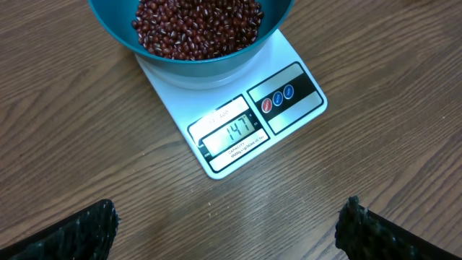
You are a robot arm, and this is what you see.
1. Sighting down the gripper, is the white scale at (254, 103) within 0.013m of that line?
nope
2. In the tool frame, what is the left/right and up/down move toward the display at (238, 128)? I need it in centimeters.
0.7cm to the right, then 3.2cm down
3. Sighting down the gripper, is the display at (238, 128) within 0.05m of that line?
yep
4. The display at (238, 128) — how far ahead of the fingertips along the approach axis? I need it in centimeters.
roughly 14.7cm
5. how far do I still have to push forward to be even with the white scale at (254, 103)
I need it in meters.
roughly 0.163m
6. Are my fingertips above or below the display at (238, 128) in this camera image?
below
